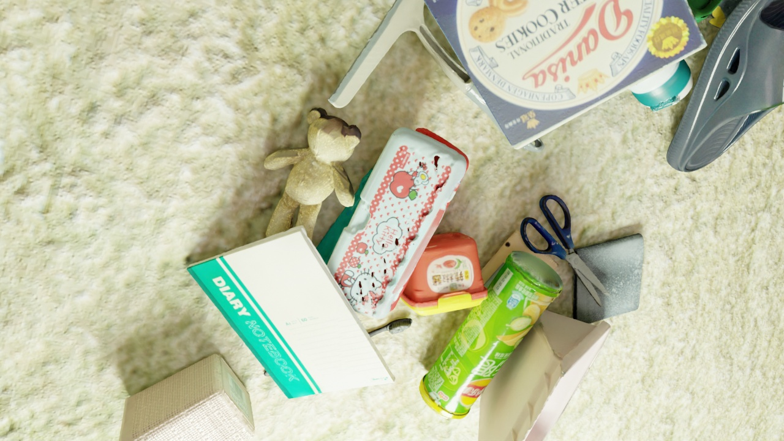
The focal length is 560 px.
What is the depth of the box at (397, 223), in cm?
57.1
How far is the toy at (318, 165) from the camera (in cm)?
57.7
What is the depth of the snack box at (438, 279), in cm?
64.3
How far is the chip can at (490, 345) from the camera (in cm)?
67.1
